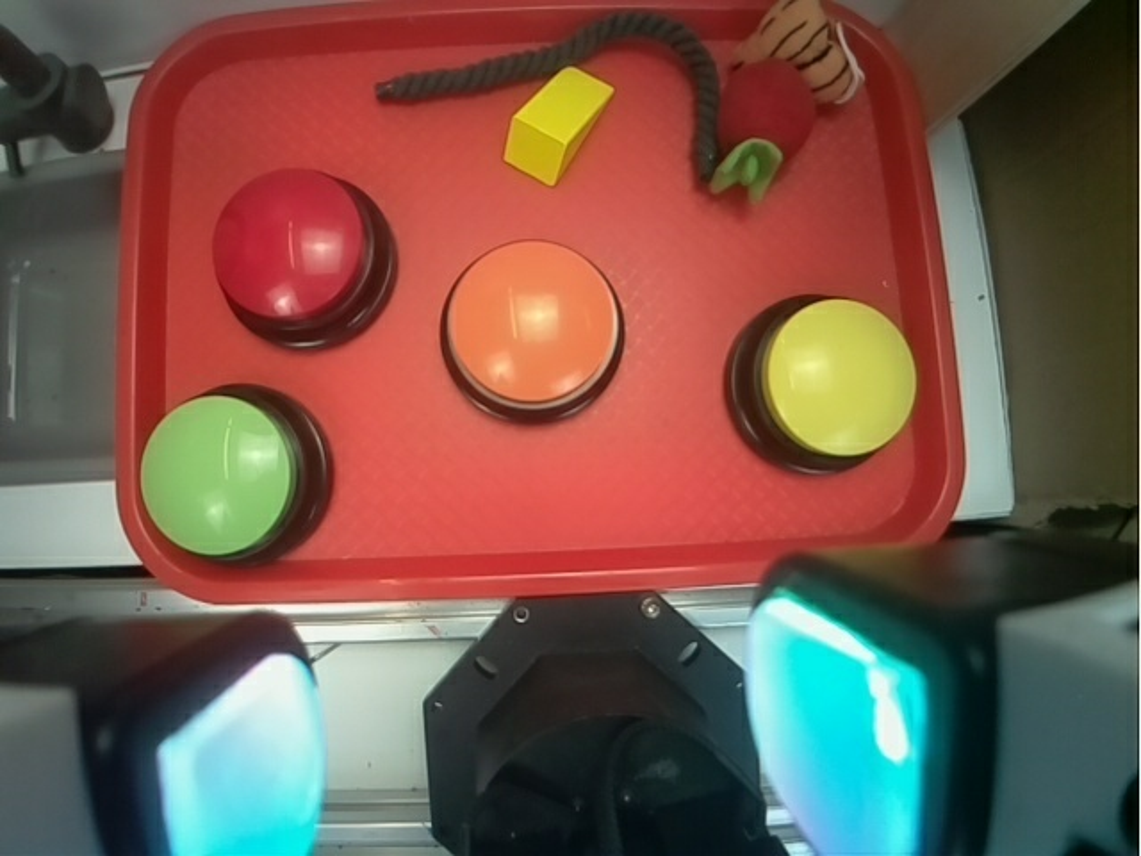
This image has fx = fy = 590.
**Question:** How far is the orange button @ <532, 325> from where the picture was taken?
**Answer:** I'd say 10.1in.

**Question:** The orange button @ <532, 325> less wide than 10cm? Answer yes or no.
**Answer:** Yes.

